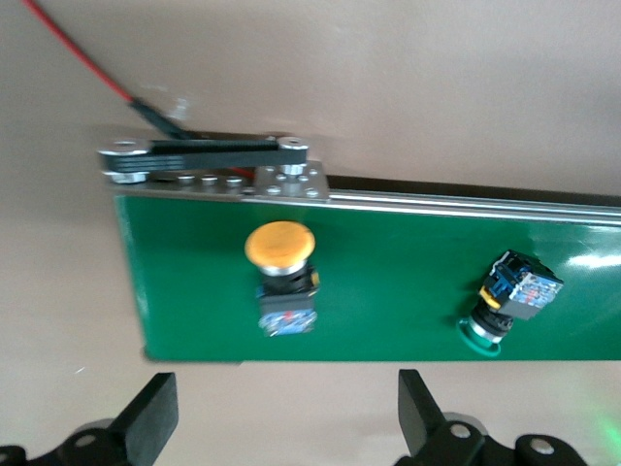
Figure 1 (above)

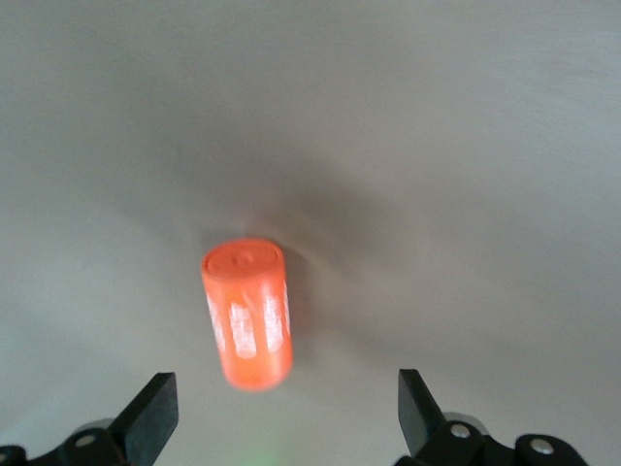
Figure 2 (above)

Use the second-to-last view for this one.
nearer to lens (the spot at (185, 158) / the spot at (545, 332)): spot at (185, 158)
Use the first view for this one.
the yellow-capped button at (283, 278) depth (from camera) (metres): 0.25
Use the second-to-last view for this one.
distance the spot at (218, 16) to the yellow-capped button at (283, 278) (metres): 0.17
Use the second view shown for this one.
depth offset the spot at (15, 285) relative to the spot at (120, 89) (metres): 0.11
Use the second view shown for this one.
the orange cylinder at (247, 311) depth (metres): 0.21
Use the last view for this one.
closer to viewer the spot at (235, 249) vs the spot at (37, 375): spot at (235, 249)
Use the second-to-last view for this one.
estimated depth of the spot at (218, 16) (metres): 0.24
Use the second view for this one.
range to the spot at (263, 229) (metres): 0.22
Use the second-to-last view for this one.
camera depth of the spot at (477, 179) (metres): 0.31
